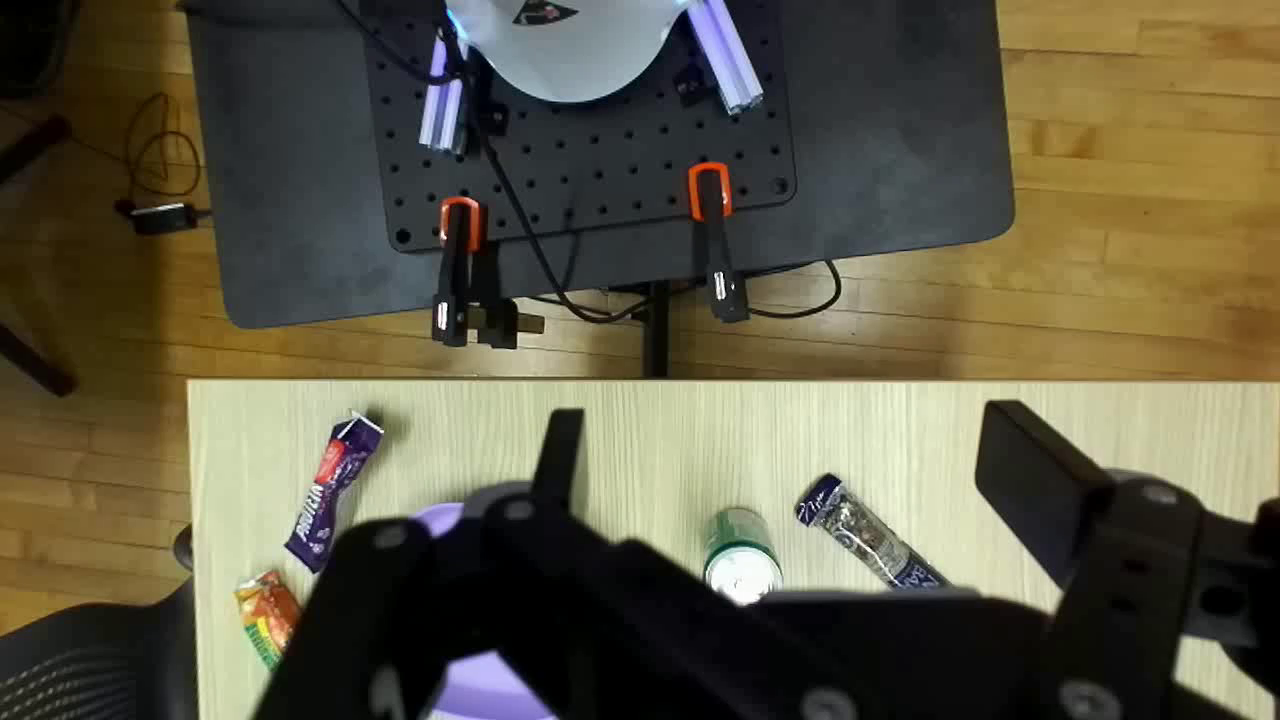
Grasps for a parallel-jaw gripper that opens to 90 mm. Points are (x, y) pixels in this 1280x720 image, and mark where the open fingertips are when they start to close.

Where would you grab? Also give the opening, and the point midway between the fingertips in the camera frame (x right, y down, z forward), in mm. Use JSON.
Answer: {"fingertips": [[691, 246], [740, 239]], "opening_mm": 35, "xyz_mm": [49, -77, 516]}

